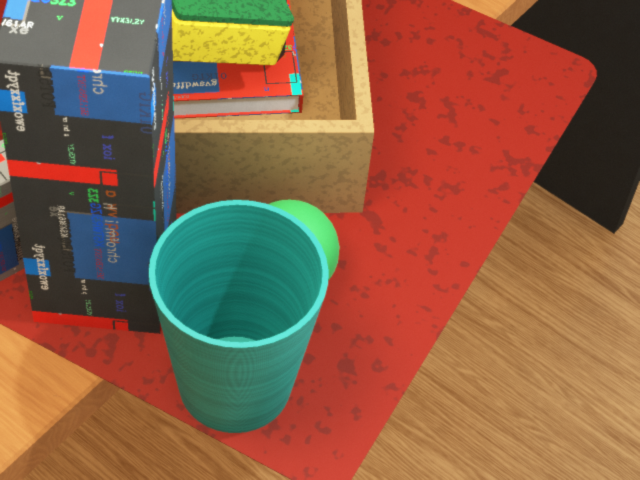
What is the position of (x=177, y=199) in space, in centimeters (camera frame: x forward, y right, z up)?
(87.7, -8.4, 2.4)

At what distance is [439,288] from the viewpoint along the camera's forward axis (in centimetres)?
86.8

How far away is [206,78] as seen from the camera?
926 mm

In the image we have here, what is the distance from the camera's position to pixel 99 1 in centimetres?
68.8

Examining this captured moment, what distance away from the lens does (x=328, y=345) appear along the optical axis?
0.84 metres

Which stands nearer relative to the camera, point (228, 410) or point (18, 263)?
point (228, 410)

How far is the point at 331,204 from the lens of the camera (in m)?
0.89

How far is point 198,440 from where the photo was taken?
1.53 meters

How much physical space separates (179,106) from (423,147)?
154 mm

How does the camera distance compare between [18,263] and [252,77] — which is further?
[252,77]

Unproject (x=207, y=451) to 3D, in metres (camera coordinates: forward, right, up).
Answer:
(1.524, -0.116, -0.217)

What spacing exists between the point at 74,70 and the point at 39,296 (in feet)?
0.62

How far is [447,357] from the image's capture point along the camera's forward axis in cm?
161.0

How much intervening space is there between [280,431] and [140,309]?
4.02 inches

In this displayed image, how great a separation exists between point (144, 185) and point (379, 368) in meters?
0.19

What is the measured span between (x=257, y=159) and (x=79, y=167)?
0.506ft

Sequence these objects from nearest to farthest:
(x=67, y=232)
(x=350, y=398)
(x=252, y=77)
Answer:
(x=67, y=232), (x=350, y=398), (x=252, y=77)

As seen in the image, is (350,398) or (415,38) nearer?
(350,398)

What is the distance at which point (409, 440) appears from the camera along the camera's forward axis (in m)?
1.55

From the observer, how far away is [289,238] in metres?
0.76

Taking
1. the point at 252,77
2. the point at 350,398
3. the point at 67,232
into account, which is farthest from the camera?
the point at 252,77

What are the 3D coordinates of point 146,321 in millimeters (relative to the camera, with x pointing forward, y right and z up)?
(827, -97, -45)

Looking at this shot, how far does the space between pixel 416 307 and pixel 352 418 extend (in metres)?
0.08
